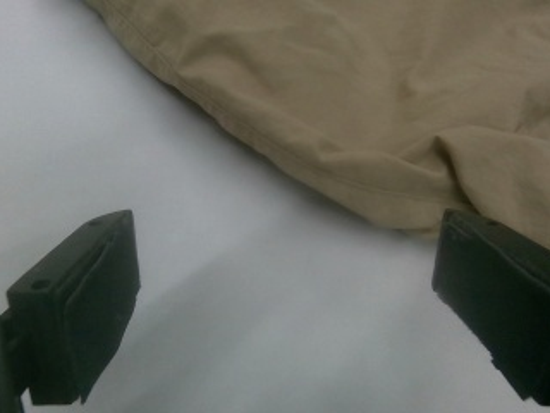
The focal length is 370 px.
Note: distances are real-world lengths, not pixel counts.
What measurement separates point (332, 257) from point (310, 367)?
0.147ft

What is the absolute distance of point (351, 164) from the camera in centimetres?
15.5

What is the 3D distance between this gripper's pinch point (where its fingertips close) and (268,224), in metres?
0.043

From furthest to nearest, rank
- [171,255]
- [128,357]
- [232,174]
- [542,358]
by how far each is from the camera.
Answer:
1. [232,174]
2. [171,255]
3. [128,357]
4. [542,358]

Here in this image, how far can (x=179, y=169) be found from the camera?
0.523 ft

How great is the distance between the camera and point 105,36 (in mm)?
190

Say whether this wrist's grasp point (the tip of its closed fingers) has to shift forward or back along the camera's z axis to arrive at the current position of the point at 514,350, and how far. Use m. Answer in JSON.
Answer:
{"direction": "back", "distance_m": 0.039}

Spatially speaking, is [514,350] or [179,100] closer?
[514,350]

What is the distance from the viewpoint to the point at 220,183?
0.161m

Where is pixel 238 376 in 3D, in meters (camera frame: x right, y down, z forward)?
(-0.012, 0.056, 0.123)

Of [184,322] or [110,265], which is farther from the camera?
[184,322]

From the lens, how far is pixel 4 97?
0.155m

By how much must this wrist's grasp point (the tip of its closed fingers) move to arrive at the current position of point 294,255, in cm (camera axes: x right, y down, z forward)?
(0.7, 1.2, 3.8)

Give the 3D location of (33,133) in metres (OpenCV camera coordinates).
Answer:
(-0.102, -0.031, 0.150)

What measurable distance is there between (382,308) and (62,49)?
192 millimetres

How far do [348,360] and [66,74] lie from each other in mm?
176

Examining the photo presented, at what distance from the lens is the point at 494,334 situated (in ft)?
0.261

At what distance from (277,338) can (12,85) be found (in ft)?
0.521

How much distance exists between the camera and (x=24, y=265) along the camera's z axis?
0.400 ft

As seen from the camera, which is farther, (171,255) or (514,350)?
(171,255)

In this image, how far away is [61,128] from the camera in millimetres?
154

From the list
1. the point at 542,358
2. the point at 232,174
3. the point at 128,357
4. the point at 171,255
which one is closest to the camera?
the point at 542,358

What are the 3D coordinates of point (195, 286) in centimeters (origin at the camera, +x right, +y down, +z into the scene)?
(-2.9, 2.9, 13.5)

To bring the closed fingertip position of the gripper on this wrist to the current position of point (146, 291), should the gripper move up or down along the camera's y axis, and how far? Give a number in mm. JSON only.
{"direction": "down", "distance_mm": 23}

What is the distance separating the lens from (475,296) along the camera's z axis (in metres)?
0.084

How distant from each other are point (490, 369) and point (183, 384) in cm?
11.6

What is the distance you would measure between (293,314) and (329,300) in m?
0.016
